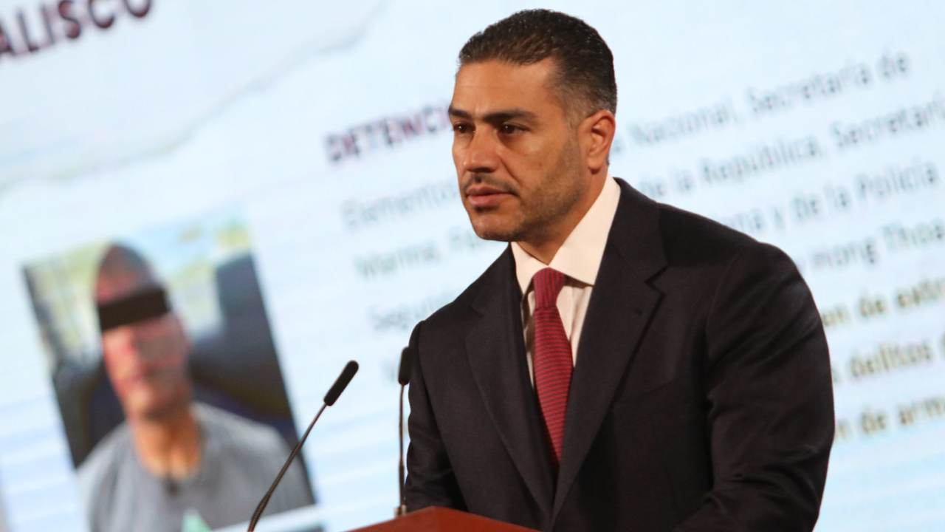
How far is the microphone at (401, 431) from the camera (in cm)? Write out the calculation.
Opposite edges: (404, 348), (401, 515)
Actual size across the view ~ 32.9 cm
Size in the image = sqrt((404 - 401)**2 + (515 - 348)**2) = 167 px
Focal length ~ 2390 px
Distance from the camera = focal length * actual size / size in the image = 2390 * 32.9 / 167 = 470.8 cm
